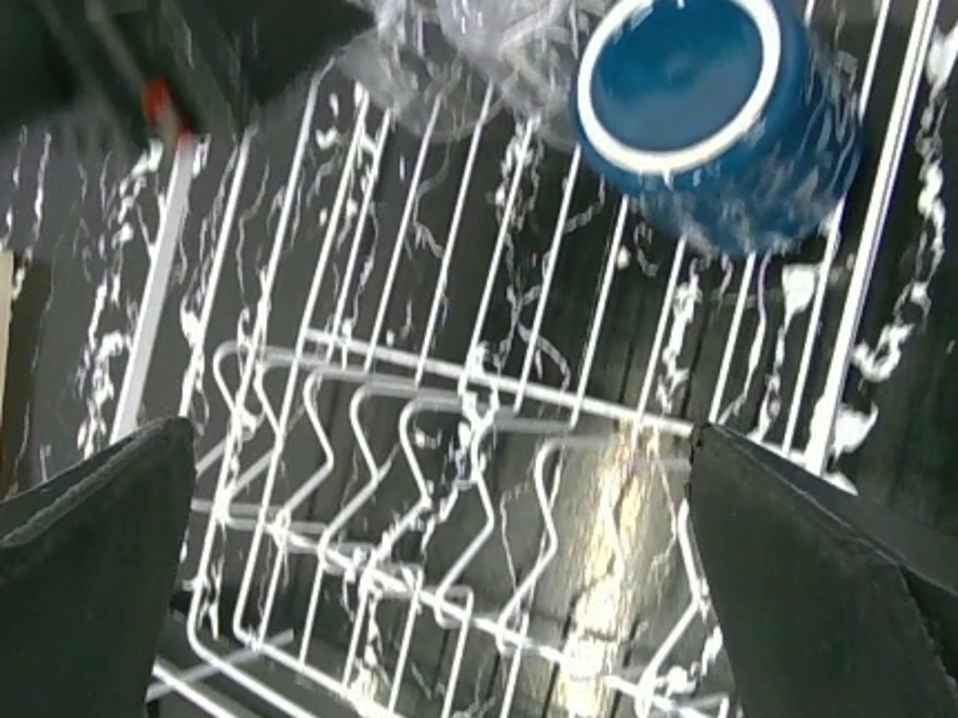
Query: Compared with panning right, does panning the camera left carry more or less chance of the dark navy mug blocking the middle of the view?
Result: less
Query: The dark navy mug would end up on which side, right or left, if the picture were turned through 360°?
Result: right
